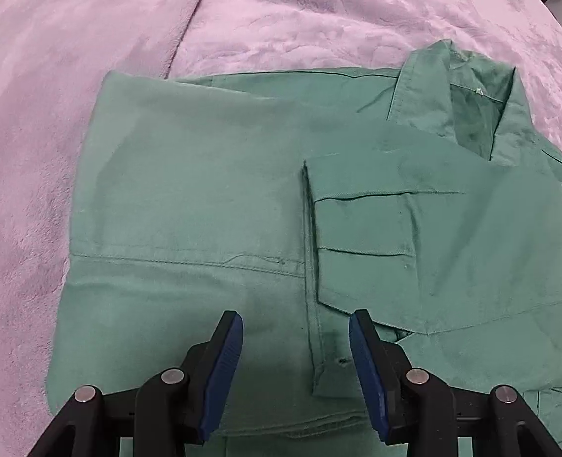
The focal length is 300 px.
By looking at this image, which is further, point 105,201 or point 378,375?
point 105,201

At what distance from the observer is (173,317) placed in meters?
0.14

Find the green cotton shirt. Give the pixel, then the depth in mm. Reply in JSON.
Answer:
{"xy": [205, 199], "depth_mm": 161}

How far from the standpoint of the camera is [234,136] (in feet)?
0.57

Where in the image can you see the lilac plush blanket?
(47, 140)

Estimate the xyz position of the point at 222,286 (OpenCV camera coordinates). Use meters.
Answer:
(-0.029, 0.028, 0.147)

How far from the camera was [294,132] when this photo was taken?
17.9 centimetres

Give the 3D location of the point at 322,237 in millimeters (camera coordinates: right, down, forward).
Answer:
(22, 5, 158)

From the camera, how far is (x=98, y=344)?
0.415ft

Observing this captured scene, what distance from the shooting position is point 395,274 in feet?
0.51

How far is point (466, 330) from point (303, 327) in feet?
0.32

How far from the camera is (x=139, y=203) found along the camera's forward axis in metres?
0.15

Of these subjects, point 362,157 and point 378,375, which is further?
point 362,157

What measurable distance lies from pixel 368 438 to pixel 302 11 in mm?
336

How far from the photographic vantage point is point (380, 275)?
0.505 feet

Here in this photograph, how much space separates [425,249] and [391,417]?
11.7 centimetres

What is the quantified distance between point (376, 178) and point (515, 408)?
14.3 centimetres

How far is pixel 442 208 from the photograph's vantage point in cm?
17.0
